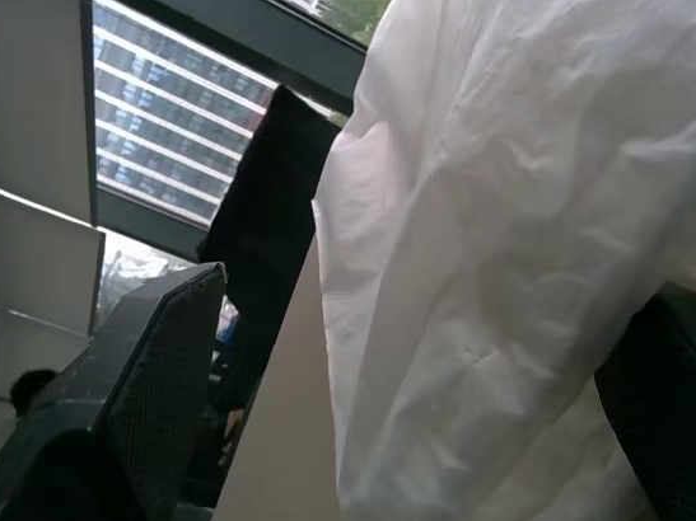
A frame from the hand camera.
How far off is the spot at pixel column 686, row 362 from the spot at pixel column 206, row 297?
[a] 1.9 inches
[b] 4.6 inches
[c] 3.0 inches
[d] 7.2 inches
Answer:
[c]
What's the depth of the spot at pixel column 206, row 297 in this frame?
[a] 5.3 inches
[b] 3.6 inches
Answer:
[b]
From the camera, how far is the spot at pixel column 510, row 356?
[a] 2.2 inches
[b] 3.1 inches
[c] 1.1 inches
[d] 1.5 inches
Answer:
[b]
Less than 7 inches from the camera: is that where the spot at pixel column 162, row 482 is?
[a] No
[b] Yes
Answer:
[b]
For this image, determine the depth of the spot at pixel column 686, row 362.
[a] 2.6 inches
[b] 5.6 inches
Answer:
[a]
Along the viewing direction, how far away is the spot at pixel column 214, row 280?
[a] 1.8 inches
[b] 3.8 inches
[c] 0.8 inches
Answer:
[b]
